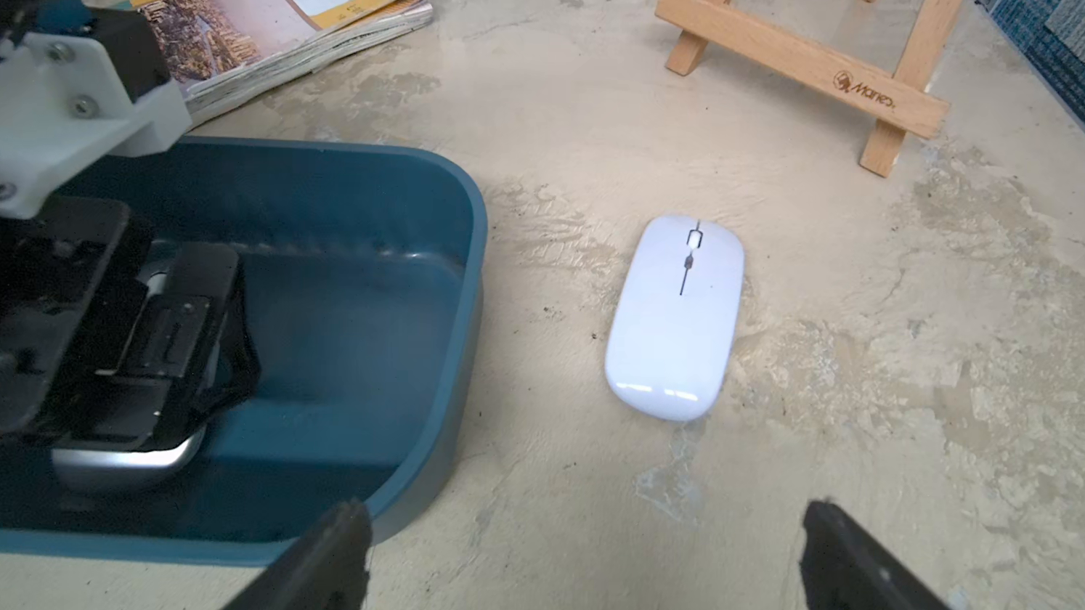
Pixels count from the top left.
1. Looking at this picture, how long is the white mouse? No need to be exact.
106mm
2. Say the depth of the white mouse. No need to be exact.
240mm
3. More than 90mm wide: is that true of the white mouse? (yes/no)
No
